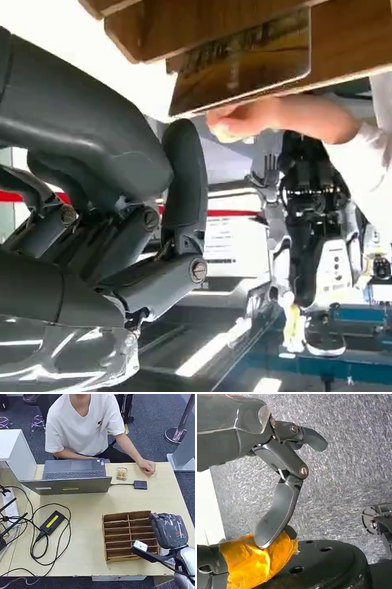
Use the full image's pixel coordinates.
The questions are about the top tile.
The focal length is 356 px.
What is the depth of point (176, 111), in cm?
14.3
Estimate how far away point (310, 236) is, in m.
1.939
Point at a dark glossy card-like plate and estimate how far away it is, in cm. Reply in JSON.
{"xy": [238, 61], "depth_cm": 13.6}
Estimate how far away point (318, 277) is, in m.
1.879
